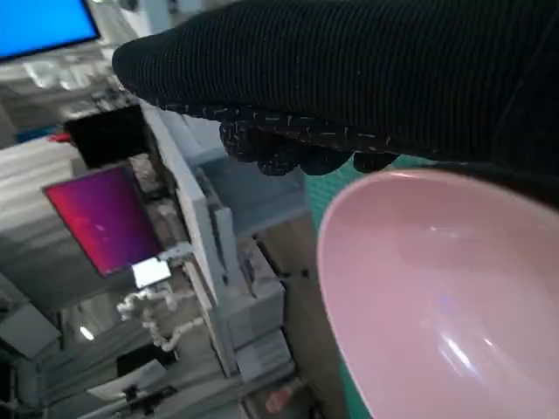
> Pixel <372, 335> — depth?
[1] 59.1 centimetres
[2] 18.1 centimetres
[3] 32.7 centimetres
2
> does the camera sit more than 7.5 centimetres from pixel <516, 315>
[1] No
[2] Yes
2
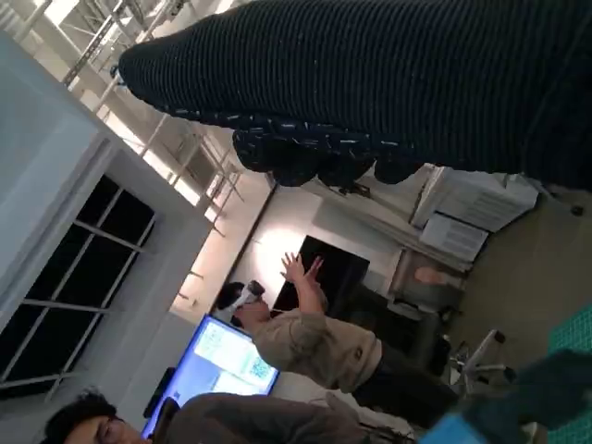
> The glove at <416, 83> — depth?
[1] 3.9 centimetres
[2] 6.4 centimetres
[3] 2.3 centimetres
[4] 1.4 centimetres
2
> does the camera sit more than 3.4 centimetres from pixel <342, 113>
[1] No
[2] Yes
2
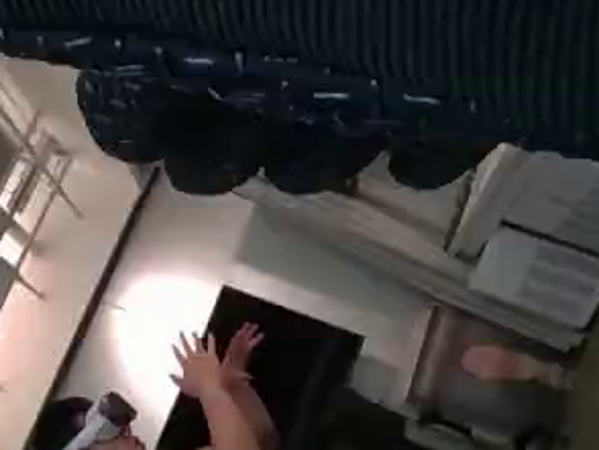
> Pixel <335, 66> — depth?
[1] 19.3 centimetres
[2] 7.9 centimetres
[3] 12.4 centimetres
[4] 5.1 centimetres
2
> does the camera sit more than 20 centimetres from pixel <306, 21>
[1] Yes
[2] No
2
